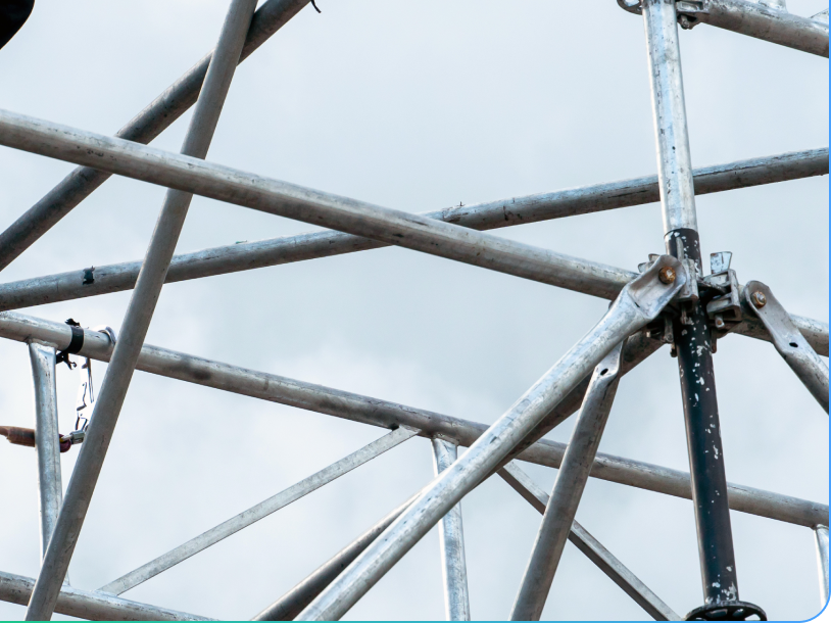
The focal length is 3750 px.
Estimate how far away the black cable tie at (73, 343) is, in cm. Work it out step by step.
Edges: (72, 318), (57, 364)
Physical span: about 19.2 cm
Apparent span = sqrt((72 - 57)^2 + (364 - 318)^2) = 48 px
Distance from the camera = focal length * physical span / apparent span = 3750 * 19.2 / 48 = 1500.0 cm
